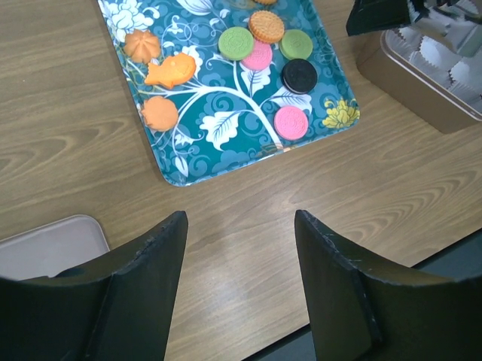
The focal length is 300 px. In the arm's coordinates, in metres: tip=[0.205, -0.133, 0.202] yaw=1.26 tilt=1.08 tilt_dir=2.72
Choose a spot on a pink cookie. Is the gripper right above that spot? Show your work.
Pink cookie: pixel (290, 118)
Going straight down, the gripper lands at: (209, 230)
Error right in the picture ~ 0.099 m
Error up in the picture ~ 0.138 m
Picture right, in the arm's axes = (cos(yaw), sin(yaw)) = (cos(1.26), sin(1.26)) = (0.306, 0.952)
Picture up, in the arm's axes = (-sin(yaw), cos(yaw)) = (-0.952, 0.306)
Move = error right * picture right + error up * picture up = 0.099 * (0.306, 0.952) + 0.138 * (-0.952, 0.306) = (-0.101, 0.136) m
Goal = tip + move = (0.205, -0.133) + (-0.101, 0.136) = (0.104, 0.003) m
Distance to move = sqrt((-0.101)**2 + 0.136**2) = 0.169 m
Lined up (within 0.02 m)? 0.169 >= 0.02, so no
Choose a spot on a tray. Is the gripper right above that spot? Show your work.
Tray: pixel (223, 133)
Going straight down, the gripper lands at: (209, 230)
Error right in the picture ~ 0.015 m
Error up in the picture ~ 0.114 m
Picture right, in the arm's axes = (cos(yaw), sin(yaw)) = (cos(1.26), sin(1.26)) = (0.306, 0.952)
Picture up, in the arm's axes = (-sin(yaw), cos(yaw)) = (-0.952, 0.306)
Move = error right * picture right + error up * picture up = 0.015 * (0.306, 0.952) + 0.114 * (-0.952, 0.306) = (-0.104, 0.049) m
Goal = tip + move = (0.205, -0.133) + (-0.104, 0.049) = (0.101, -0.084) m
Distance to move = sqrt((-0.104)**2 + 0.049**2) = 0.115 m
Lined up (within 0.02 m)? 0.115 >= 0.02, so no
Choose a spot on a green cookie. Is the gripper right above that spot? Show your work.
Green cookie: pixel (236, 40)
Going straight down, the gripper lands at: (209, 230)
Error right in the picture ~ 0.029 m
Error up in the picture ~ 0.230 m
Picture right, in the arm's axes = (cos(yaw), sin(yaw)) = (cos(1.26), sin(1.26)) = (0.306, 0.952)
Picture up, in the arm's axes = (-sin(yaw), cos(yaw)) = (-0.952, 0.306)
Move = error right * picture right + error up * picture up = 0.029 * (0.306, 0.952) + 0.230 * (-0.952, 0.306) = (-0.210, 0.098) m
Goal = tip + move = (0.205, -0.133) + (-0.210, 0.098) = (-0.005, -0.035) m
Distance to move = sqrt((-0.210)**2 + 0.098**2) = 0.232 m
Lined up (within 0.02 m)? 0.232 >= 0.02, so no
